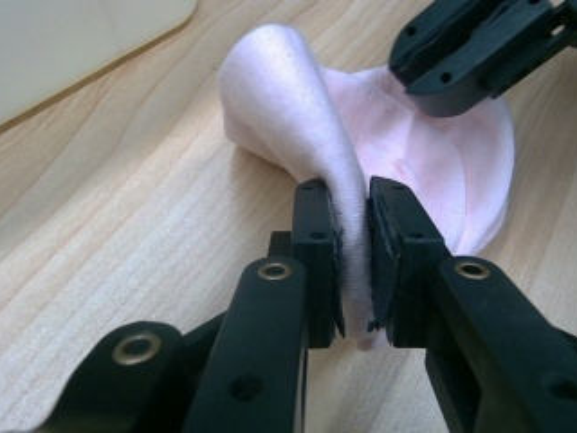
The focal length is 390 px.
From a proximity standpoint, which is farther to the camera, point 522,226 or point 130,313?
point 522,226

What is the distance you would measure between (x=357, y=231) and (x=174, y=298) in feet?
0.22

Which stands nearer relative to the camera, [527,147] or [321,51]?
[527,147]

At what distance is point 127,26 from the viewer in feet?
0.52

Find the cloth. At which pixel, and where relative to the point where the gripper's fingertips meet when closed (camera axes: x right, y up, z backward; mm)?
[444,163], offset (37, 21, -26)

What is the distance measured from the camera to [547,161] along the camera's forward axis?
0.16m

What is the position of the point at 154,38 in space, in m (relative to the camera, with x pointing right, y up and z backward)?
(-0.058, 0.077, -0.175)

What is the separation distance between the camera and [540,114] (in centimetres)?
17.0

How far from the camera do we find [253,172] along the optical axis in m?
0.15

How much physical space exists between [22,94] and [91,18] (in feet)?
0.12

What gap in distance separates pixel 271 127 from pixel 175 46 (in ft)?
0.37

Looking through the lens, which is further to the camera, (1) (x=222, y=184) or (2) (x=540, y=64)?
(1) (x=222, y=184)

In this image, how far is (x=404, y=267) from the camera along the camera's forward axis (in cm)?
6.7

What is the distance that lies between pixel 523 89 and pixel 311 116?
0.15 metres

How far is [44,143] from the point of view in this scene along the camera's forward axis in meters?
0.15

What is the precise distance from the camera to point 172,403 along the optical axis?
2.11 inches

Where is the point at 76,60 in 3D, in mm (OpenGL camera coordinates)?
(-79, 58, -152)

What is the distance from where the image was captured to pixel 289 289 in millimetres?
63
